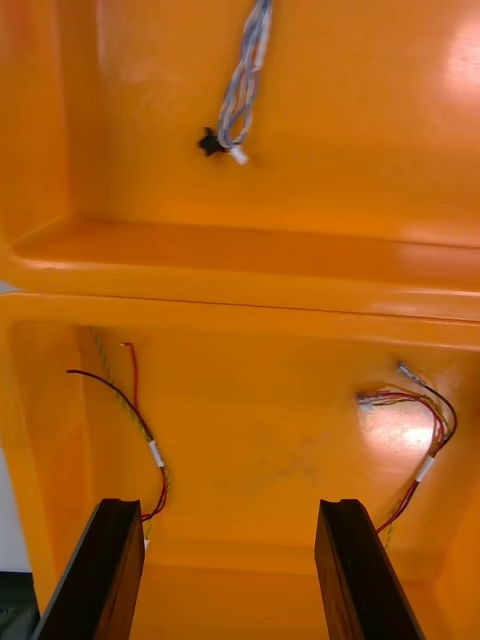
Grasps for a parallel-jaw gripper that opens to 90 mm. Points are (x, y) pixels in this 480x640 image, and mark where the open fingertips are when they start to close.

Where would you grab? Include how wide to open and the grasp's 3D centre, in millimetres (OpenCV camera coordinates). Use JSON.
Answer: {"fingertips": [[416, 401], [441, 371]], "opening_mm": 27, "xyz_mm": [133, 45, 264]}

